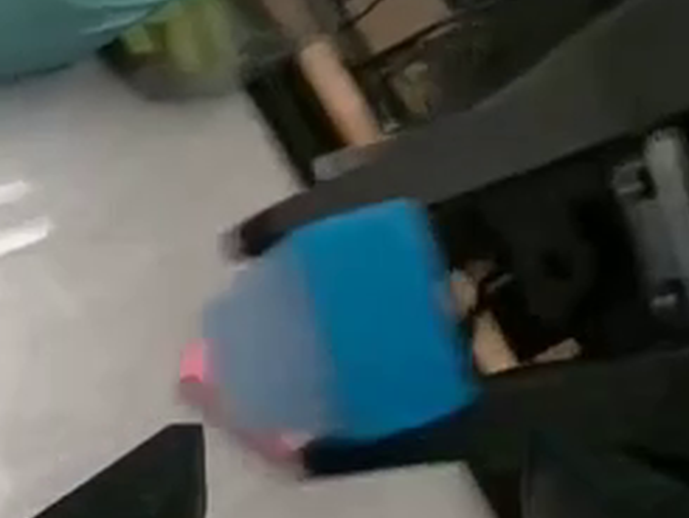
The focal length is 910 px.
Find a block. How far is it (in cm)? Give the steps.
Position in the image: (338, 333)
Endpoints: (296, 226), (361, 444)
Size in pixels = √((361 − 296)² + (444 − 226)²) = 227 px
Physical size ≈ 3.0 cm
Distance = focal length × physical size / size in pixels = 910 × 3.0 / 227 = 12.0 cm
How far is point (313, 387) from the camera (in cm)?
11.9
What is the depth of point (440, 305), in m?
0.118
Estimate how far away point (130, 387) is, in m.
0.430
